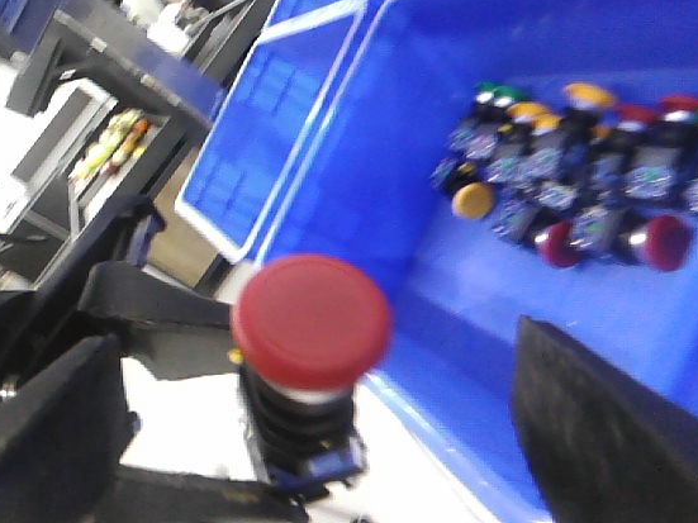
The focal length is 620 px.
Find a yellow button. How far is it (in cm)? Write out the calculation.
Pixel: (474, 200)
Endpoints: (452, 200), (493, 200)
Size in the image = 493 - 452 = 41 px
Physical size ≈ 3.9 cm
Depth = focal length * physical size / size in the image = 620 * 3.9 / 41 = 59.0 cm
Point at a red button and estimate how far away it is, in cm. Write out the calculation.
Pixel: (310, 319)
Endpoints: (260, 374), (363, 272)
Size in the image = sqrt((363 - 260)^2 + (374 - 272)^2) = 145 px
Physical size ≈ 3.7 cm
Depth = focal length * physical size / size in the image = 620 * 3.7 / 145 = 15.8 cm
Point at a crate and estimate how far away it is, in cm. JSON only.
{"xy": [603, 0], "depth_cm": 44.7}
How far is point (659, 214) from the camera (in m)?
0.44
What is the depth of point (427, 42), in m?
0.64
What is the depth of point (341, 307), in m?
0.15
